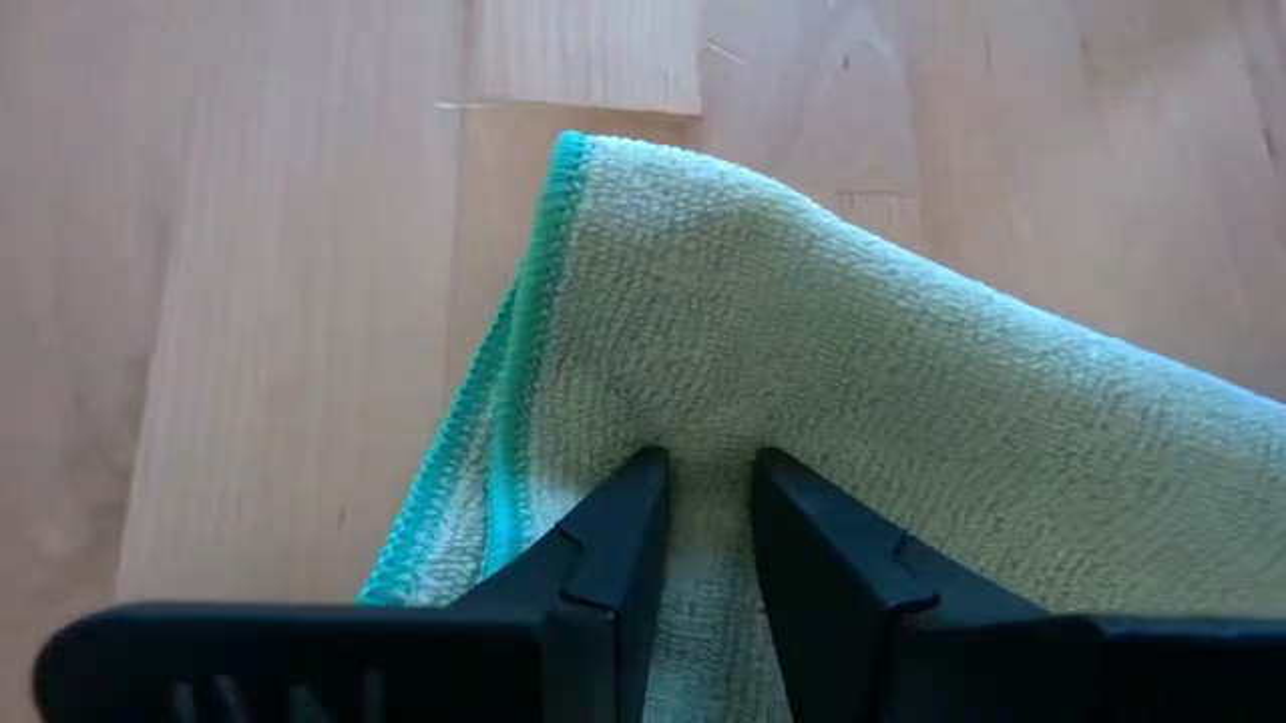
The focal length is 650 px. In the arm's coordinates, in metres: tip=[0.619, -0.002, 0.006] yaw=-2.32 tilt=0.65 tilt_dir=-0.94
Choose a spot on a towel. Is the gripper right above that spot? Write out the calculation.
Towel: pixel (720, 328)
Spot straight below the gripper: (709, 480)
Offset right in the picture ~ 0.000 m
Offset up in the picture ~ 0.022 m
Picture right, in the arm's axes = (cos(yaw), sin(yaw)) = (cos(-2.32), sin(-2.32)) = (-0.681, -0.732)
Picture up, in the arm's axes = (-sin(yaw), cos(yaw)) = (0.732, -0.681)
Move = offset right * picture right + offset up * picture up = 0.000 * (-0.681, -0.732) + 0.022 * (0.732, -0.681) = (0.016, -0.015) m
New position = tip + move = (0.619, -0.002) + (0.016, -0.015) = (0.635, -0.017) m
Length of the move = sqrt(0.016**2 + (-0.015)**2) = 0.022 m
Lined up (within 0.02 m)? 0.022 >= 0.02, so no
